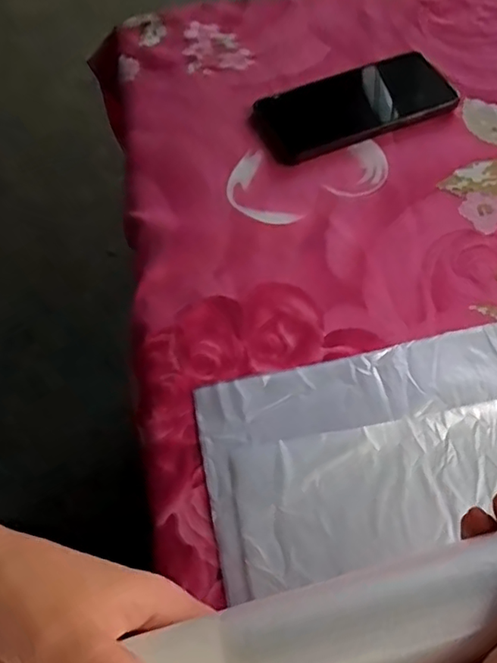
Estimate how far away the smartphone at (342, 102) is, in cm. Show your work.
Opposite edges: (260, 138), (442, 74)
True size parallel to the image plane: about 16.2 cm
Apparent size = sqrt((442 - 260)^2 + (138 - 74)^2) = 193 px
Focal length: about 570 px
Depth = focal length * true size / apparent size = 570 * 16.2 / 193 = 47.8 cm
